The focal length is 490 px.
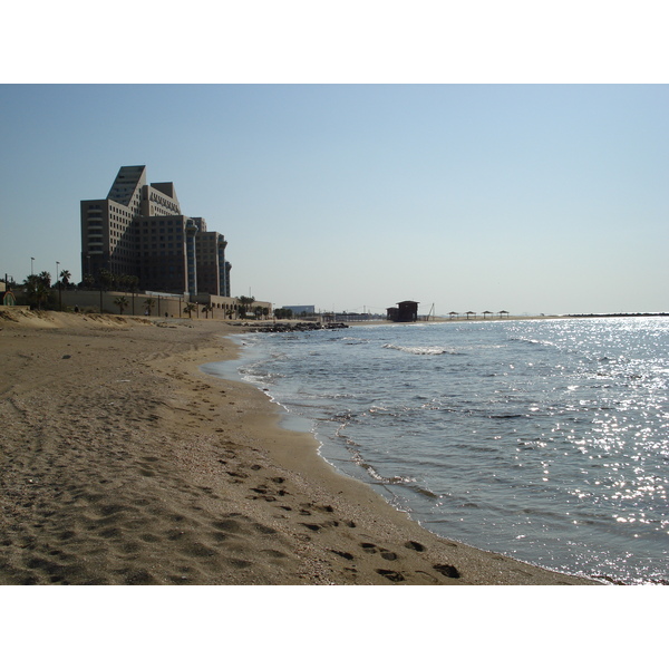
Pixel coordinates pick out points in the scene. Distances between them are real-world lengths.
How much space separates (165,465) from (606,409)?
12918 mm

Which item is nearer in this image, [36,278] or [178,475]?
[178,475]

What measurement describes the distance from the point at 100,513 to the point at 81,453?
2.52 m

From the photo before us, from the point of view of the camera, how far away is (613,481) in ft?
26.0

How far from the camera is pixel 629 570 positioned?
16.7 feet

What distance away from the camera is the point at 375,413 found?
45.1ft

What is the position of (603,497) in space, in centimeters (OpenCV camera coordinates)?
(398, 242, 721)

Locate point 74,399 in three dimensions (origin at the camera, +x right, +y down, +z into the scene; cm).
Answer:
(-604, 151, 1130)

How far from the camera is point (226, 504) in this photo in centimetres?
579

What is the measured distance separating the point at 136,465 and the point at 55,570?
9.85ft

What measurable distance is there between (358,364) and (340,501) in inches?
928

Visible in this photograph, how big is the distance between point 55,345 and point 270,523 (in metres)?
25.7

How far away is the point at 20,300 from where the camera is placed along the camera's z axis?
260ft

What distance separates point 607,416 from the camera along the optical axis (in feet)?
44.2

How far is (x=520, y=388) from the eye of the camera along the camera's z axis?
19.1m

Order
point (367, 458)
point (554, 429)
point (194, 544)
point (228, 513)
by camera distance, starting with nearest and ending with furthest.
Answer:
point (194, 544)
point (228, 513)
point (367, 458)
point (554, 429)

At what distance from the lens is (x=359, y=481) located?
26.4 feet

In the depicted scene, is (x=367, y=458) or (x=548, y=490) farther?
(x=367, y=458)

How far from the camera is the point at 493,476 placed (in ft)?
26.8

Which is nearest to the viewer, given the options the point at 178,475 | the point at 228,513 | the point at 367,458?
the point at 228,513

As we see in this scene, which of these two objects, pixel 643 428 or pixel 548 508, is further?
pixel 643 428

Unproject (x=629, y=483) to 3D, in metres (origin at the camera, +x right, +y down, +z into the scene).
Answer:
(4.74, 2.39, 7.83)

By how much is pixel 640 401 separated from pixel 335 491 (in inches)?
529
